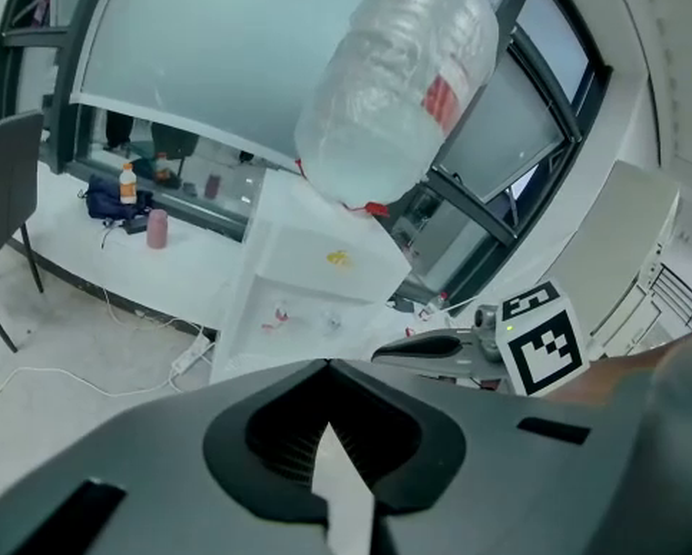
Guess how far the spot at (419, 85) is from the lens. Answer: 234 mm.
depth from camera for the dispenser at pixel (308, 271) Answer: 361 mm.
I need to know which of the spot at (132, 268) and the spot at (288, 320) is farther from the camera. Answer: The spot at (132, 268).
